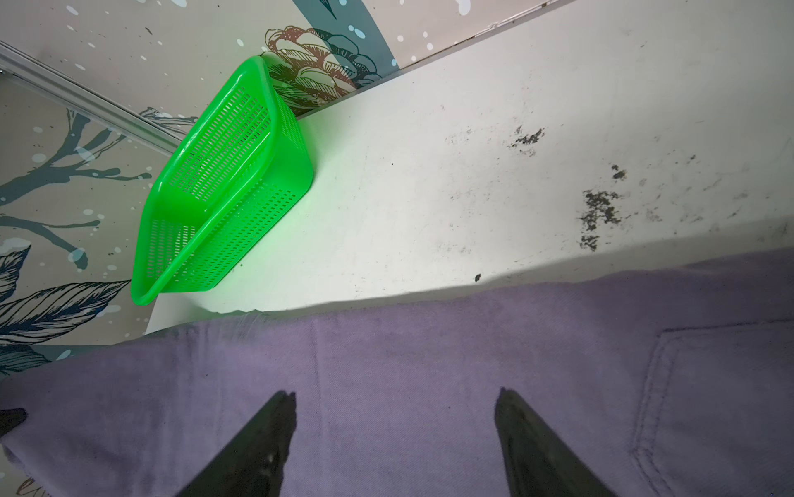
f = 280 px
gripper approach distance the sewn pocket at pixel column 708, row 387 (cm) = 4.6
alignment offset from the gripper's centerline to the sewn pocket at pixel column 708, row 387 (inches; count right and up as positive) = (7.2, -2.2)
